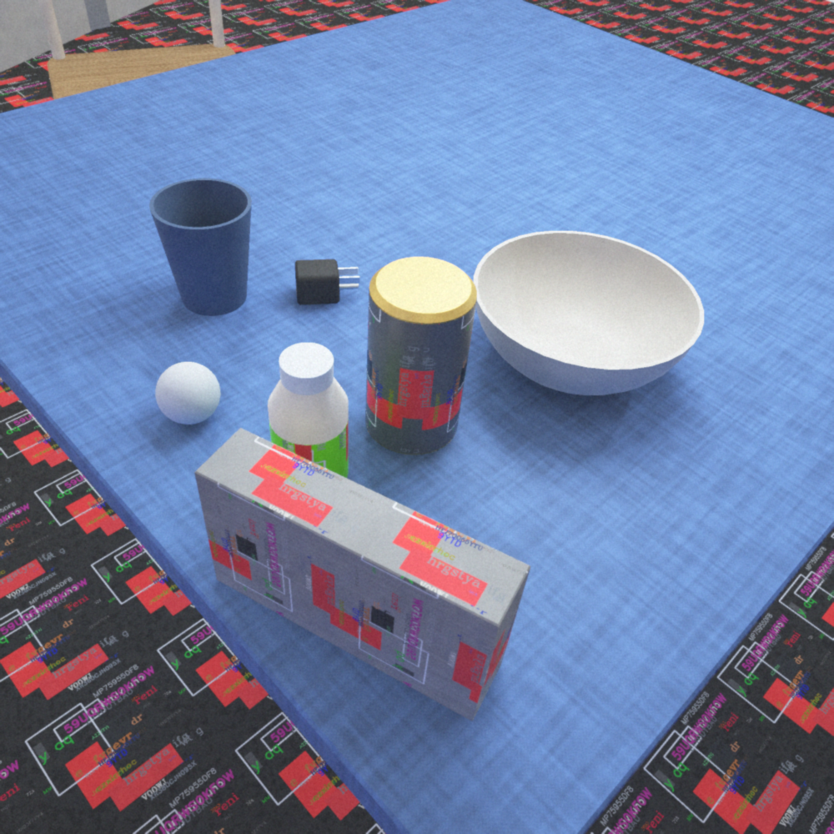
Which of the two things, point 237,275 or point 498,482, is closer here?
point 498,482

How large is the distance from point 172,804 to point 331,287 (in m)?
0.88

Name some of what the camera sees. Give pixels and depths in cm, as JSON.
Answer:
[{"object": "charger", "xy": [322, 281], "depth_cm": 62.6}, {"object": "ball", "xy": [188, 393], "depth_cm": 51.0}]

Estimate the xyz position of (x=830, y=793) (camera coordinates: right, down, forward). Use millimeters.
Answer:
(640, 584, 1196)

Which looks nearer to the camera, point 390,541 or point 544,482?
point 390,541

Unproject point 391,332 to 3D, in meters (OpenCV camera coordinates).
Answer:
(-0.015, -0.050, 0.459)

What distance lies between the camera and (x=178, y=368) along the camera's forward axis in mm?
517

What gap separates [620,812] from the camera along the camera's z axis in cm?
115.5

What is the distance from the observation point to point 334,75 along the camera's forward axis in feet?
3.22

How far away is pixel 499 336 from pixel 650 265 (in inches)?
6.52

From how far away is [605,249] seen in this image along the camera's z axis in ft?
2.09

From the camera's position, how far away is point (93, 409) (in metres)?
0.54

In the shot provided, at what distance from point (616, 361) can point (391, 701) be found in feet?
1.08

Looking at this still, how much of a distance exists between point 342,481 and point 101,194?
1.673 feet

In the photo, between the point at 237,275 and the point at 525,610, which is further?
the point at 237,275

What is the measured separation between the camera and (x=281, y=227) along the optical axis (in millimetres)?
725

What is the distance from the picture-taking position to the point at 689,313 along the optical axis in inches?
23.08

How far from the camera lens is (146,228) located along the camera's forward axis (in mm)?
707
